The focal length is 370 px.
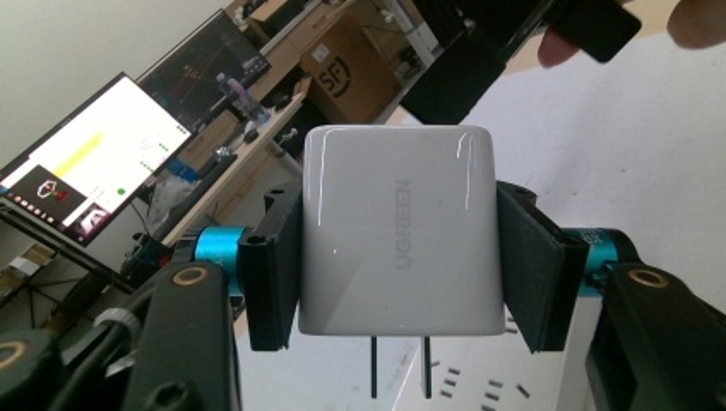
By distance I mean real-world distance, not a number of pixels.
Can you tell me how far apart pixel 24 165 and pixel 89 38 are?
142.1 centimetres

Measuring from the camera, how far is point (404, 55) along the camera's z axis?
299.8cm

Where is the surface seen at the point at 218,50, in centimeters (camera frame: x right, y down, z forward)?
(-65.9, -70.3, 168.0)

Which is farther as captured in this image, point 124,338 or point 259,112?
point 259,112

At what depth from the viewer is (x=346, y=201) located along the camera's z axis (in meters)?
0.08

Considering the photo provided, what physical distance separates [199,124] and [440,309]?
180.9 centimetres

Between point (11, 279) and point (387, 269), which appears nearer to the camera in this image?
point (387, 269)

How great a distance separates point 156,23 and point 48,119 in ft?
2.95

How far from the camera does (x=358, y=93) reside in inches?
104.00

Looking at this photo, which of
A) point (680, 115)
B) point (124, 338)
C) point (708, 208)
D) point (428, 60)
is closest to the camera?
point (124, 338)

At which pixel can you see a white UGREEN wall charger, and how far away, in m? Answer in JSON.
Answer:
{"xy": [398, 232], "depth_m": 0.077}

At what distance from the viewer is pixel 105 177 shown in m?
1.44

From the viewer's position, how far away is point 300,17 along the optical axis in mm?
2610

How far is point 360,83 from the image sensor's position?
264.0cm

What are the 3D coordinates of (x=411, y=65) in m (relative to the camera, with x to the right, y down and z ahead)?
(0.384, -1.107, 2.948)

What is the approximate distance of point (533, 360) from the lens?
183 millimetres

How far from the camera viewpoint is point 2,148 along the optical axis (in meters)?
2.10

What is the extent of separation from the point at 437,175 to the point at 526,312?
3.2 centimetres
